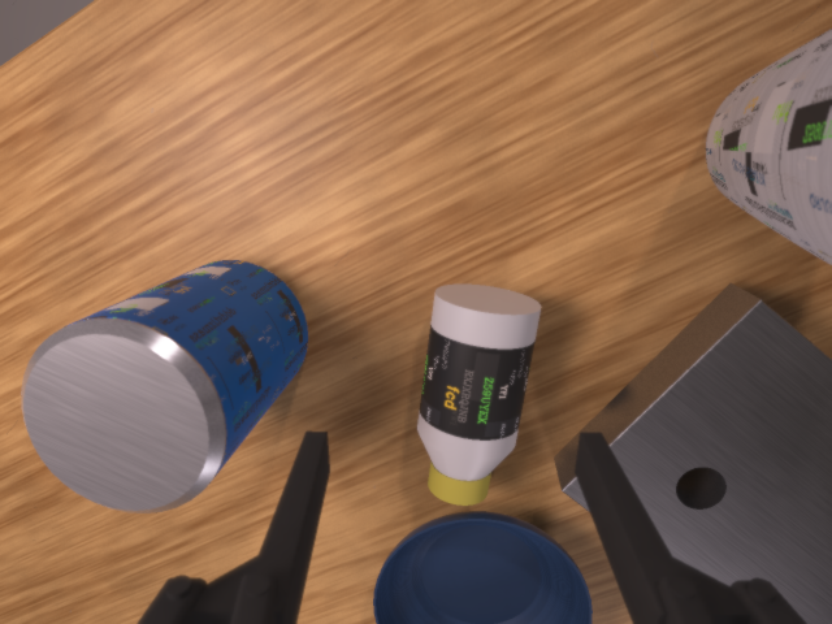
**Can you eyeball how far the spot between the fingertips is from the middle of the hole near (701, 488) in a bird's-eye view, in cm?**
approximately 13.0 cm

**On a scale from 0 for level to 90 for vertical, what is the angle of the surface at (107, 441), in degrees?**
approximately 0°

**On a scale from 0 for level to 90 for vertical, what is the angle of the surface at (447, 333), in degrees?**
approximately 41°

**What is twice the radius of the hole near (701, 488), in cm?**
approximately 2.2 cm

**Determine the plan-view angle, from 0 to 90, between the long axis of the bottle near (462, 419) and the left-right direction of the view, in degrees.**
approximately 83°

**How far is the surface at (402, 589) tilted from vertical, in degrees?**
approximately 51°

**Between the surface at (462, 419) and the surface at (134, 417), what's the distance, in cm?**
approximately 12.8 cm

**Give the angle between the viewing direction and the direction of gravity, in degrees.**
approximately 17°

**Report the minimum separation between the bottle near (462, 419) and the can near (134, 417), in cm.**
approximately 6.1 cm

